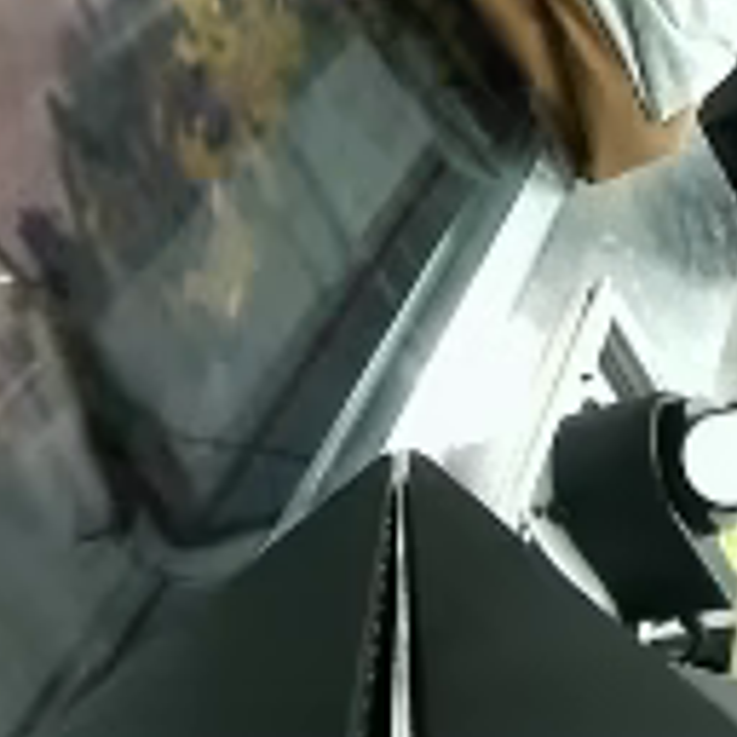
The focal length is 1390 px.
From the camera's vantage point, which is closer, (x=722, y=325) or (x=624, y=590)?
(x=624, y=590)

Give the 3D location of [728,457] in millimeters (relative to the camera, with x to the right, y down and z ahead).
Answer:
(207, 51, 795)

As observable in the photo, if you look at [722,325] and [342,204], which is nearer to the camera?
[342,204]

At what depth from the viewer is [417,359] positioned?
31.56 inches

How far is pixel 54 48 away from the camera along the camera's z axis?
0.622 m

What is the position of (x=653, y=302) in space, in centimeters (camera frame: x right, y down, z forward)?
(22.5, -5.2, 108.7)

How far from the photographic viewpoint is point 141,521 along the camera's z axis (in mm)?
604

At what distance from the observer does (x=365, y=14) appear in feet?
2.748

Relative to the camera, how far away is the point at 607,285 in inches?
39.04

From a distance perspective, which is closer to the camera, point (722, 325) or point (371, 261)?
point (371, 261)

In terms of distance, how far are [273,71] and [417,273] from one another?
15.1 cm

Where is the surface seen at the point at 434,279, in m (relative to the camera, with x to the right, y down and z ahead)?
(0.040, -0.054, 0.836)

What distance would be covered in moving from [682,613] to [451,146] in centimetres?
32.7

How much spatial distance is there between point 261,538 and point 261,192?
0.595ft

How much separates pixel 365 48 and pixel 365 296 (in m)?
0.163

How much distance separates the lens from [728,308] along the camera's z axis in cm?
122.2

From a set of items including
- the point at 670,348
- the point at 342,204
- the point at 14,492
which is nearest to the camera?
the point at 14,492

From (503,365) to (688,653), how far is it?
234 mm

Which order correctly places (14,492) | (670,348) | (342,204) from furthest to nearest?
(670,348), (342,204), (14,492)

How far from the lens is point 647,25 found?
0.960 m

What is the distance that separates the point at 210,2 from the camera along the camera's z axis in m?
0.719

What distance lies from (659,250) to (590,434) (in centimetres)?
33.2

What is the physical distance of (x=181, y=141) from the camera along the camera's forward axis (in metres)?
0.679
